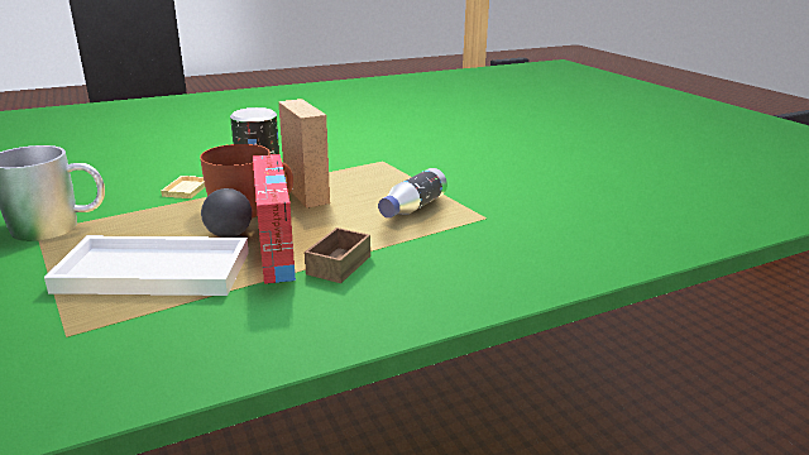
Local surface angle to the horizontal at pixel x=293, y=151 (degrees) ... 90
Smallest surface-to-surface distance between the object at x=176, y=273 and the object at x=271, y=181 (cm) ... 1.6
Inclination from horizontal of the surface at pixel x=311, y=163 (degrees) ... 90
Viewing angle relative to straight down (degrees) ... 65
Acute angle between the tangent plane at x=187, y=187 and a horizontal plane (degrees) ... 4
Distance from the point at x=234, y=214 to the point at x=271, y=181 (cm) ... 8.8
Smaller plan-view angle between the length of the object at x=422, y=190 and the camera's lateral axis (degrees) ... 55
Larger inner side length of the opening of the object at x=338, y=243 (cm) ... 7.0
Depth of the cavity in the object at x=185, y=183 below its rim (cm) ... 0.8
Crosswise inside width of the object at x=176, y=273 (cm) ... 9.3
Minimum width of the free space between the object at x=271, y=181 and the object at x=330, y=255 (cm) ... 1.3
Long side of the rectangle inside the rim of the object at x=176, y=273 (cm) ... 19.2
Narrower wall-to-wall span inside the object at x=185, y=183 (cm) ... 4.5
